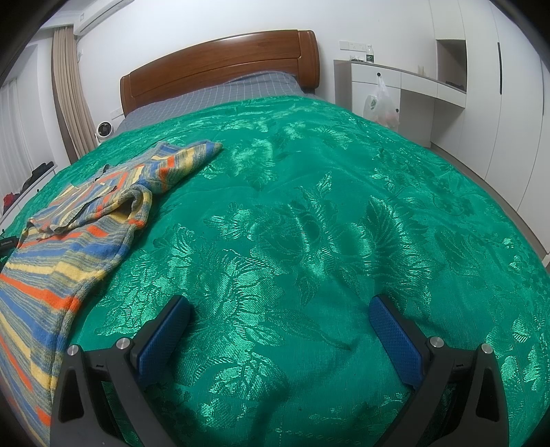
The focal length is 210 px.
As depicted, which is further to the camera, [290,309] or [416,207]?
[416,207]

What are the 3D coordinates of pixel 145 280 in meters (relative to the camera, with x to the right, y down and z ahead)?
(-0.082, 0.027, 0.111)

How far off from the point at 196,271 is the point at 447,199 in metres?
0.204

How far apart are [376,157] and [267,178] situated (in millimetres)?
120

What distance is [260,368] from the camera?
2.88 inches

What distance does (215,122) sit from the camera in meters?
0.460

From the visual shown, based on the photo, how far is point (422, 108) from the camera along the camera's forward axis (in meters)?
1.576

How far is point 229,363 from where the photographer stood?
75 millimetres

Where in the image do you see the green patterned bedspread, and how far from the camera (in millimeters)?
(309,224), 136 millimeters

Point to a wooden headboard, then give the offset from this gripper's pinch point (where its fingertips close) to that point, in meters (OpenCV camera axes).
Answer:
[219,64], offset (-0.482, -1.449, 1.152)

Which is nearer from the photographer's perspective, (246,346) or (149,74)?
(246,346)

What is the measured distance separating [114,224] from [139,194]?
0.038 metres

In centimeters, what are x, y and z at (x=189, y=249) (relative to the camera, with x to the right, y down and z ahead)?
(-5.7, 0.8, 12.8)

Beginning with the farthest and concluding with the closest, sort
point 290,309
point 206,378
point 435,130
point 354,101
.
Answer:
point 435,130 > point 354,101 > point 290,309 > point 206,378

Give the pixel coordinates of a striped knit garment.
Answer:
[78,224]

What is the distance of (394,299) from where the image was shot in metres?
0.092

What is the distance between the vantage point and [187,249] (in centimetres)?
12.8

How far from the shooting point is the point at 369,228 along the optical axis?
0.412 feet

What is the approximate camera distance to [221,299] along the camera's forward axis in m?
0.100

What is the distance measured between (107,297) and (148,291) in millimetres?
34

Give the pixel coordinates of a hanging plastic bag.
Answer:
(382, 102)
